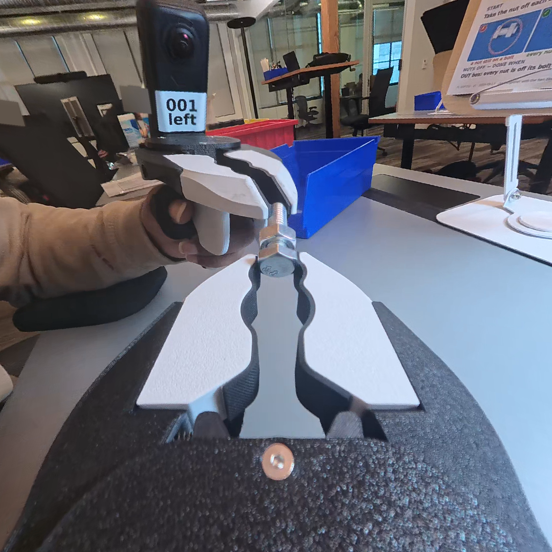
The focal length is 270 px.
### how far is the bolt at (276,231) from pixel (26,53) in real life
[centimetres] A rough figure will do.
767

### Judging by depth only, is the bolt at (276,231) nearer to the viewer than the grey table at (442,300)?
Yes.

### depth of pixel (413,64)
[centimetres] A rough figure will do.
429

### Measure the straight-line distance from the grey table at (442,300) to pixel (144,515). [centimetres] A rough figure will do.
29

### How far would I have to move to get from pixel (55,17) to pixel (90,322) in a straight line (centimetres)? A rough figure will do.
708

### what's the real distance pixel (7,400) to pixel (413,64)
[centimetres] A rough figure will do.
592

### Looking at this photo, what's the depth of pixel (26,53) (centimetres)? A rough figure will do.
484

